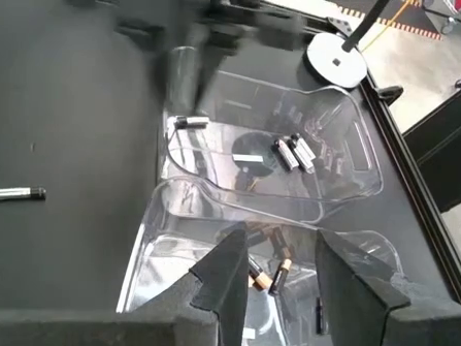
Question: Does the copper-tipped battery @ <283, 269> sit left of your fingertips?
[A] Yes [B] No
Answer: [B] No

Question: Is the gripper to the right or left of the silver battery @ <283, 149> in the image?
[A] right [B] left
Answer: [B] left

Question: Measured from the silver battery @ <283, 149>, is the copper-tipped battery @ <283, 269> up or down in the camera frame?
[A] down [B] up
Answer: [A] down

